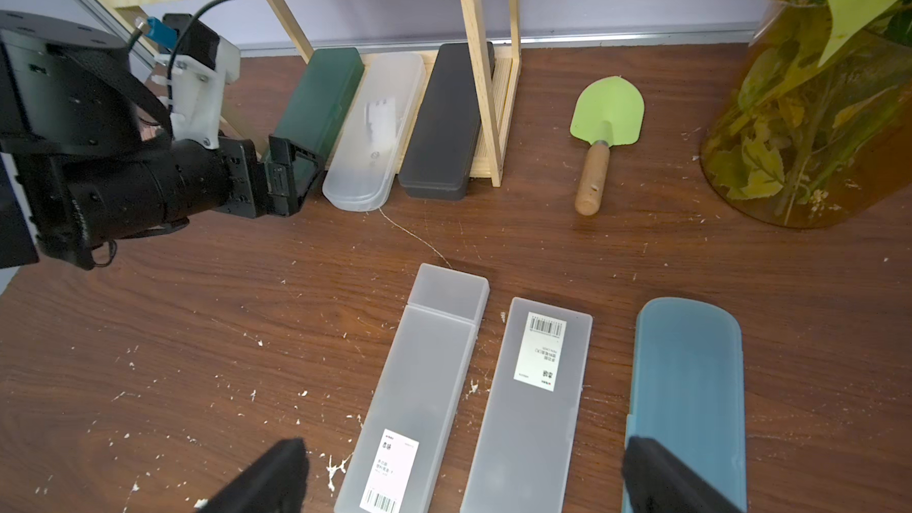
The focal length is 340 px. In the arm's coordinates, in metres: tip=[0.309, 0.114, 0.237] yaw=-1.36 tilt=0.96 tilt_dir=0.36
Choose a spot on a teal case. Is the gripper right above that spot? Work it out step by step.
Teal case: pixel (686, 387)
Spot straight below the gripper: (506, 458)
Error right in the picture ≈ 0.142 m
Error up in the picture ≈ 0.046 m
Picture right, in the arm's axes = (cos(yaw), sin(yaw)) = (cos(-1.36), sin(-1.36)) = (0.209, -0.978)
Picture up, in the arm's axes = (-sin(yaw), cos(yaw)) = (0.978, 0.209)
Move = error right × picture right + error up × picture up = 0.142 × (0.209, -0.978) + 0.046 × (0.978, 0.209) = (0.075, -0.129) m
New position = tip + move = (0.309, 0.114) + (0.075, -0.129) = (0.384, -0.015) m
Distance to move = √(0.075² + (-0.129)²) = 0.149 m
Lined up (within 0.02 m)? 0.149 ≥ 0.02, so no
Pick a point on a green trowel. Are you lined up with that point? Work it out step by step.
Green trowel: pixel (608, 115)
Spot straight below the gripper: (506, 458)
Error right in the picture ≈ 0.137 m
Error up in the picture ≈ 0.325 m
Picture right, in the arm's axes = (cos(yaw), sin(yaw)) = (cos(-1.36), sin(-1.36)) = (0.209, -0.978)
Picture up, in the arm's axes = (-sin(yaw), cos(yaw)) = (0.978, 0.209)
Move = error right × picture right + error up × picture up = 0.137 × (0.209, -0.978) + 0.325 × (0.978, 0.209) = (0.346, -0.066) m
New position = tip + move = (0.309, 0.114) + (0.346, -0.066) = (0.655, 0.048) m
Distance to move = √(0.346² + (-0.066)²) = 0.352 m
Lined up (within 0.02 m)? 0.352 ≥ 0.02, so no
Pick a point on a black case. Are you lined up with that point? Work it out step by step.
Black case: pixel (434, 172)
Spot straight below the gripper: (506, 458)
Error right in the picture ≈ -0.055 m
Error up in the picture ≈ 0.249 m
Picture right, in the arm's axes = (cos(yaw), sin(yaw)) = (cos(-1.36), sin(-1.36)) = (0.209, -0.978)
Picture up, in the arm's axes = (-sin(yaw), cos(yaw)) = (0.978, 0.209)
Move = error right × picture right + error up × picture up = -0.055 × (0.209, -0.978) + 0.249 × (0.978, 0.209) = (0.232, 0.106) m
New position = tip + move = (0.309, 0.114) + (0.232, 0.106) = (0.541, 0.220) m
Distance to move = √(0.232² + 0.106²) = 0.255 m
Lined up (within 0.02 m)? 0.255 ≥ 0.02, so no
